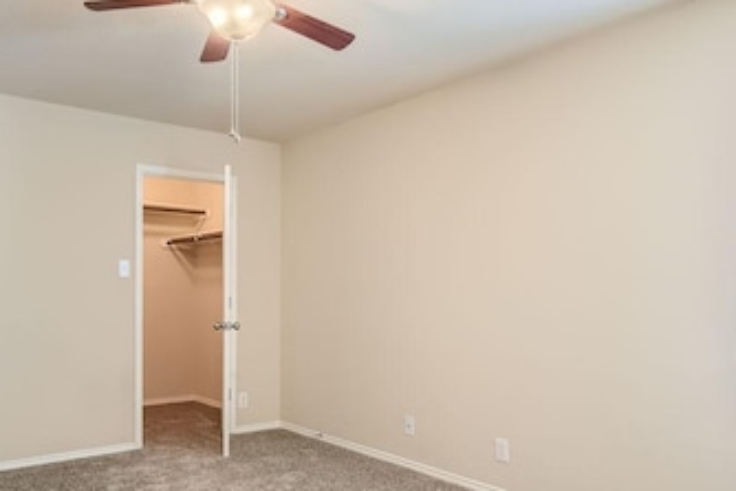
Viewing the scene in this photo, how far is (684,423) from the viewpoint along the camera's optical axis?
2847 mm

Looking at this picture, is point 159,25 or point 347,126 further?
point 347,126

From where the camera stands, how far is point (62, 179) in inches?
166

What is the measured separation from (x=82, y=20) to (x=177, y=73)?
76cm

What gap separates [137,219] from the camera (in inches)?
179

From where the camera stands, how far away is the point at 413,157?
14.0ft

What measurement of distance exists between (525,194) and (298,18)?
168 centimetres

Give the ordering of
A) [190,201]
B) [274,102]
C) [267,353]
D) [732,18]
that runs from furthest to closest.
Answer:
[190,201] > [267,353] > [274,102] > [732,18]

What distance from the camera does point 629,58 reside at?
10.4 ft

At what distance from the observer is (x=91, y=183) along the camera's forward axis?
4.35m

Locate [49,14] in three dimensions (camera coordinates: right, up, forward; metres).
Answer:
(-1.48, 1.06, 2.90)

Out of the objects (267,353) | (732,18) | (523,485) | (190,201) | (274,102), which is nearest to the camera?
(732,18)

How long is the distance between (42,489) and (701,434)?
3.48 metres

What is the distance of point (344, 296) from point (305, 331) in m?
0.59

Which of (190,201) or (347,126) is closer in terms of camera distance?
(347,126)

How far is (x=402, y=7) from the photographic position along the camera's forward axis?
2961 mm

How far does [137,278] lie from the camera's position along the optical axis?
14.8 ft

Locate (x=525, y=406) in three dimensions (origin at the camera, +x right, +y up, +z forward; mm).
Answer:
(857, -900, 3478)

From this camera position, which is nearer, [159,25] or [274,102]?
[159,25]

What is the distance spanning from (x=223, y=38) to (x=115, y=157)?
2.26 m

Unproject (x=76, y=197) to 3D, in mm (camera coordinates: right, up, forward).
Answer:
(-2061, 334, 4281)

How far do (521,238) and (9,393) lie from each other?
3386 millimetres

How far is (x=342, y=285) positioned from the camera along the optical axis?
15.7 ft
